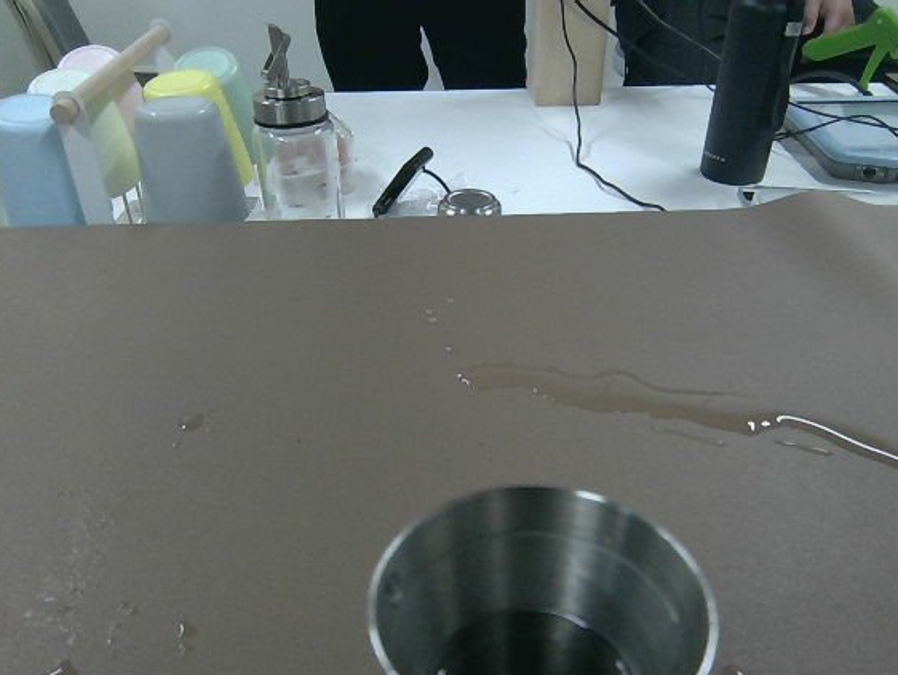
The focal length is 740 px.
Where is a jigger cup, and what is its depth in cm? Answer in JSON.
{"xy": [542, 623], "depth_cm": 19.8}
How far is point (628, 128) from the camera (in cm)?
96.5
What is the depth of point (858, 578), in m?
0.262
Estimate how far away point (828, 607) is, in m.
0.252
